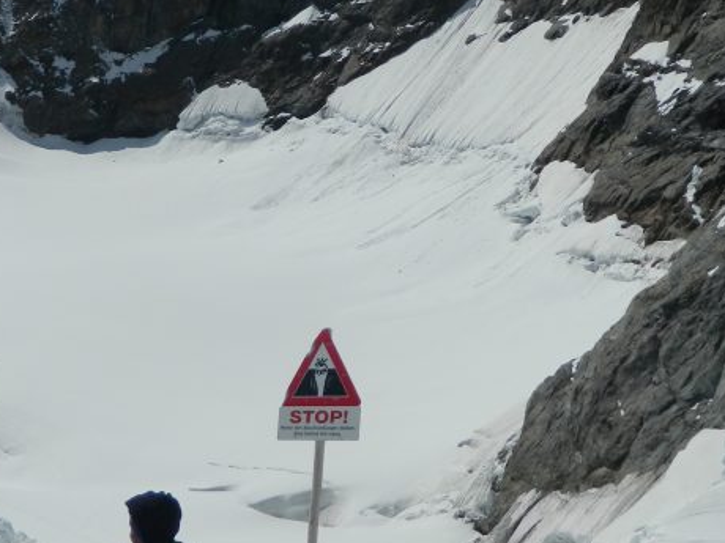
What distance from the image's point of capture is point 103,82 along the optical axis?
2715 inches

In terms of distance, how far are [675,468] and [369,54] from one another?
158 feet

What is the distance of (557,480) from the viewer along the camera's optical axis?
51.0 feet

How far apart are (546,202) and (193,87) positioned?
123 feet

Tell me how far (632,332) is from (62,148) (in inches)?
2117

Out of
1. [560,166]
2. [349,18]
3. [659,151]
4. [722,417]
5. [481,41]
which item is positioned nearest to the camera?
[722,417]

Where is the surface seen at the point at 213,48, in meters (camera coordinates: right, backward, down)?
(-8.22, -69.69, -12.36)

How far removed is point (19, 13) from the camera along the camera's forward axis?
73381mm

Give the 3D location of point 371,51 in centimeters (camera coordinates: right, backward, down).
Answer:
(41, -5971, -1044)

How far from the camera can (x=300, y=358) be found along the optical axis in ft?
95.0

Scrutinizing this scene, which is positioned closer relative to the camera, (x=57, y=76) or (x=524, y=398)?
(x=524, y=398)

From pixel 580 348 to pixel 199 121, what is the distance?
143ft

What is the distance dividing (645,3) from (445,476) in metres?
23.8

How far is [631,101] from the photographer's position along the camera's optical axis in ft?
114

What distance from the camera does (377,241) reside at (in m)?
37.4

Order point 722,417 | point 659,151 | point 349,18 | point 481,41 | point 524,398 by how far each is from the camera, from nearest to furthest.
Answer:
point 722,417
point 524,398
point 659,151
point 481,41
point 349,18

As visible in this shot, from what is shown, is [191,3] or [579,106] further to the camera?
[191,3]

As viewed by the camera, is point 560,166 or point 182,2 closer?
point 560,166

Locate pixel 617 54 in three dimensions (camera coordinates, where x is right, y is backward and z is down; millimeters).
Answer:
(8400, -41710, -7177)

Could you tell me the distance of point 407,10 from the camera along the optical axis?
60319 mm

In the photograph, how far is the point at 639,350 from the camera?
15838mm

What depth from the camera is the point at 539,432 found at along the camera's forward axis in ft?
55.5

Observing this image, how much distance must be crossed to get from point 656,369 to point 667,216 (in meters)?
12.9
